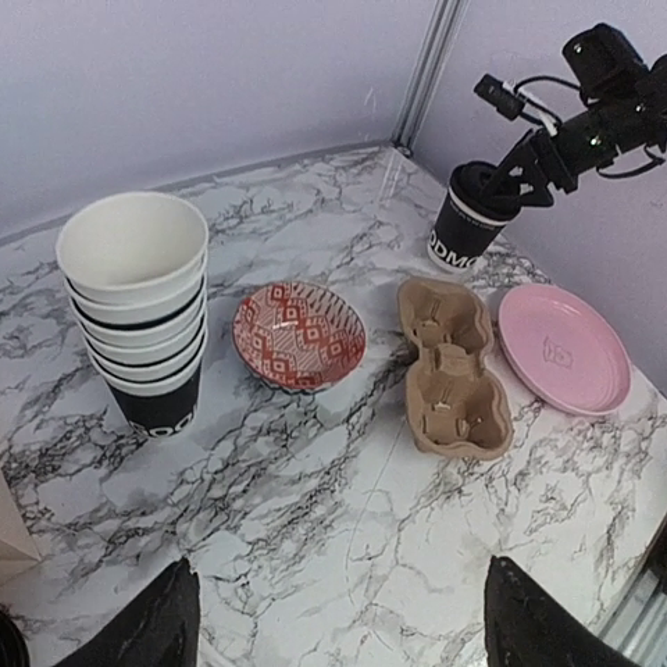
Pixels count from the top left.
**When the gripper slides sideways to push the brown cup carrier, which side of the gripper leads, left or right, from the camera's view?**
right

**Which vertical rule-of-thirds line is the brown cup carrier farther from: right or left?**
left

